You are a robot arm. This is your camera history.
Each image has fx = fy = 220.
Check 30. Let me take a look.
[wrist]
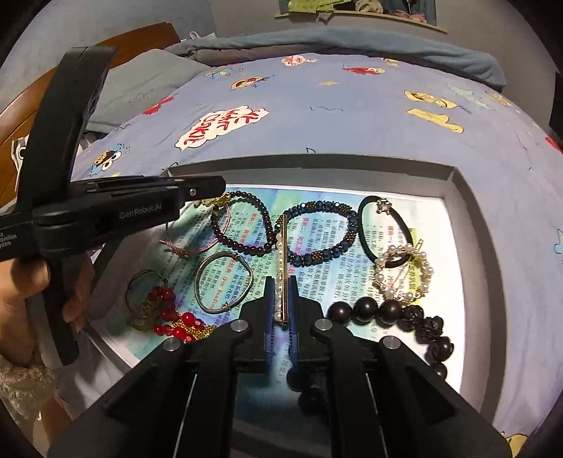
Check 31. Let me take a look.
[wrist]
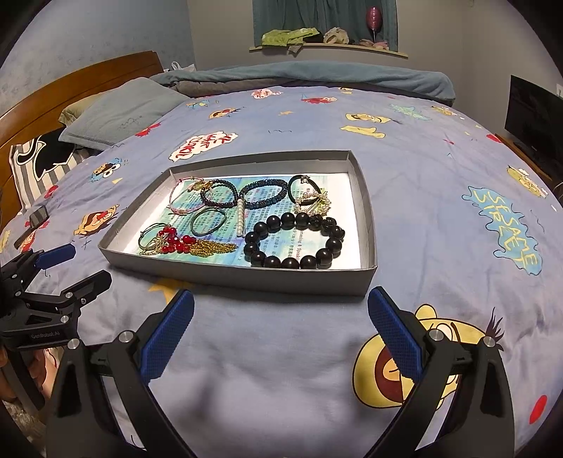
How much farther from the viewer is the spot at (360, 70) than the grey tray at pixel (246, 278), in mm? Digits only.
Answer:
695
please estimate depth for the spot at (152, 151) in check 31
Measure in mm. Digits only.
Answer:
484
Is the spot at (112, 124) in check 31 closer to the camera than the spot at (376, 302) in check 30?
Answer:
no
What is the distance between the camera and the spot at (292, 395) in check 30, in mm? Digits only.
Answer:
92
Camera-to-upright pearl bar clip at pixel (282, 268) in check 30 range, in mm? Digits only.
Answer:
141
